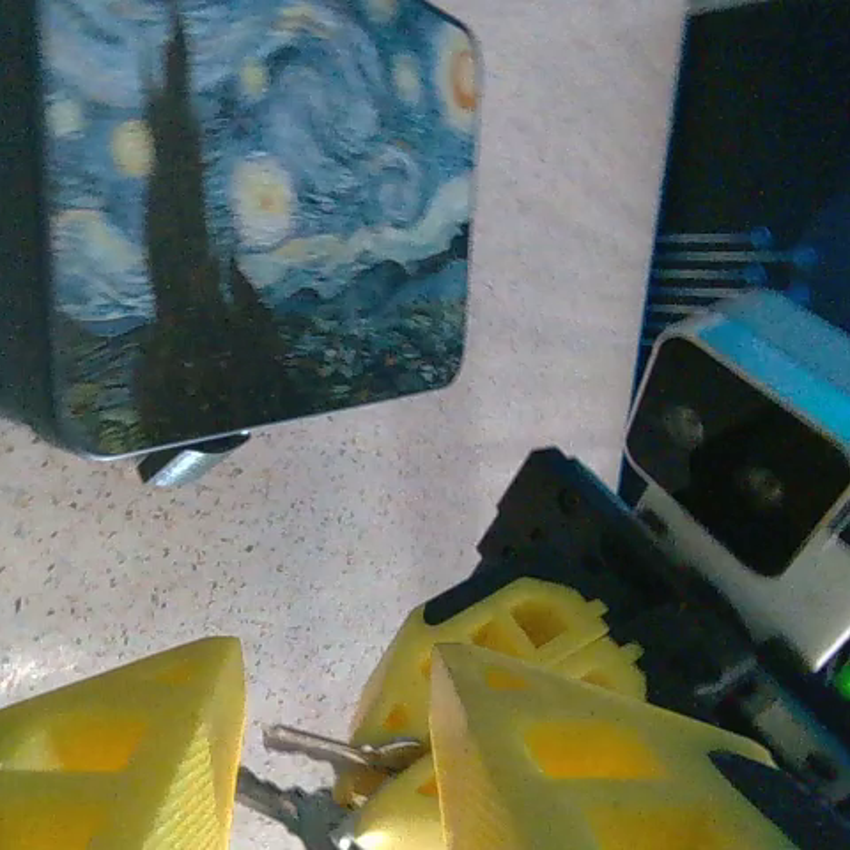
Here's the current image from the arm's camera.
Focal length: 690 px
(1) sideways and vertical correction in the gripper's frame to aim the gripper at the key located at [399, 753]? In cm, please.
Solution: Move the gripper 1.2 cm to the right and 4.3 cm down.
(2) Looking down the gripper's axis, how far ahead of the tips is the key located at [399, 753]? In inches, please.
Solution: Close to 0.8 in.
